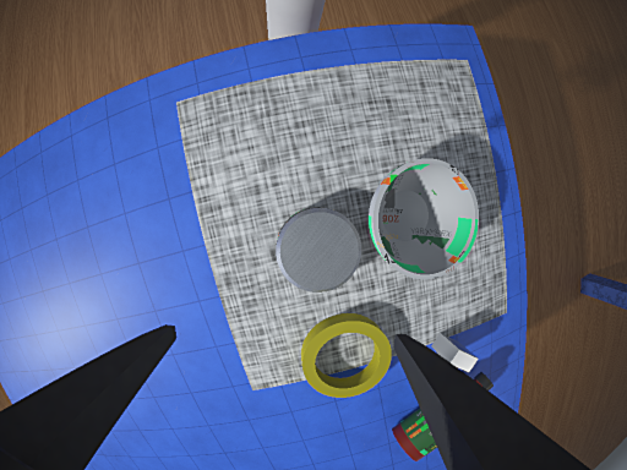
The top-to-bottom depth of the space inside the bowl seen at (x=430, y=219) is 0.06 m.
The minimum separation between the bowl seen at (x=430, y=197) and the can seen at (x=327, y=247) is 0.01 m.
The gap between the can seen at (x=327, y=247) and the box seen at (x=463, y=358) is 0.16 m.
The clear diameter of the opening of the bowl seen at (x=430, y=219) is 0.11 m.
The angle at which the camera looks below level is 81°.
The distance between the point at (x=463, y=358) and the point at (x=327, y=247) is 0.21 m.
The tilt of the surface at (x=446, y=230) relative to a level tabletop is 62°.
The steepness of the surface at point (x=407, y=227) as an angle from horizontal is 0°.
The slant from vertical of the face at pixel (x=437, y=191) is 31°.
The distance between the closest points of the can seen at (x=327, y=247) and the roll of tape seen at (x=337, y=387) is 0.04 m.
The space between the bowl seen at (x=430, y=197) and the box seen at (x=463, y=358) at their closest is 0.10 m.
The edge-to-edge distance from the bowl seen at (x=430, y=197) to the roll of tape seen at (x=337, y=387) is 0.07 m.
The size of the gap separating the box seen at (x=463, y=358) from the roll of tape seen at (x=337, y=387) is 0.06 m.
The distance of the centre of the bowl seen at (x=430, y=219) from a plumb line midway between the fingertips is 0.14 m.
